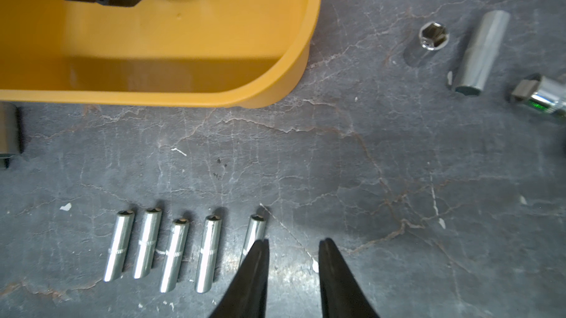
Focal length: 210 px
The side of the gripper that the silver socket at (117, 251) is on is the left.
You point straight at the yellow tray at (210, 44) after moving 6.8 cm to the left and 7.0 cm up.
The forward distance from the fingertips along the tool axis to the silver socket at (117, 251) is 4.2 cm.
